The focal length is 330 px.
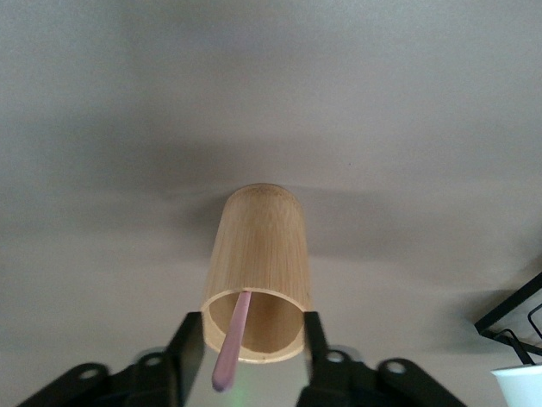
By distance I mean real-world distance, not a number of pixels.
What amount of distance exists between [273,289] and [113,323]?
0.321 meters

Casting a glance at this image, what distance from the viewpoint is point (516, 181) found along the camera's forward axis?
297mm

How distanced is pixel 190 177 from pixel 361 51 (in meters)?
0.175

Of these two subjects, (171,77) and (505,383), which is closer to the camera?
(171,77)

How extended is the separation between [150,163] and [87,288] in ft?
0.654

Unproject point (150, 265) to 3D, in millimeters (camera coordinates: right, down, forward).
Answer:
(-133, 68, 368)

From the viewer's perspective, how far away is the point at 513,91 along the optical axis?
0.253 meters

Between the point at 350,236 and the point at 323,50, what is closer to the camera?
the point at 323,50

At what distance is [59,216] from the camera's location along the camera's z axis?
0.334 metres

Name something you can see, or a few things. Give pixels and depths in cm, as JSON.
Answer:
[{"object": "brown cup", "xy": [257, 265], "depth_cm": 21.9}, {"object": "pale pink chopstick", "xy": [231, 342], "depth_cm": 14.3}]

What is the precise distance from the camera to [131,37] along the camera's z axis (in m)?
0.240

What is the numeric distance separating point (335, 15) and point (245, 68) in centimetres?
7.3

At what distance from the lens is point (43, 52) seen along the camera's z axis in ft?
0.810

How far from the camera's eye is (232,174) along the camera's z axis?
0.302 metres

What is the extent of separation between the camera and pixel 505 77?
24.8 centimetres

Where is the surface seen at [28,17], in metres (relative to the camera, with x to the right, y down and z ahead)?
(-0.170, -0.130, 0.235)

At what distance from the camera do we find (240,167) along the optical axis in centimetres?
29.7

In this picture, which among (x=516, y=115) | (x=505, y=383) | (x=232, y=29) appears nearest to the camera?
(x=232, y=29)
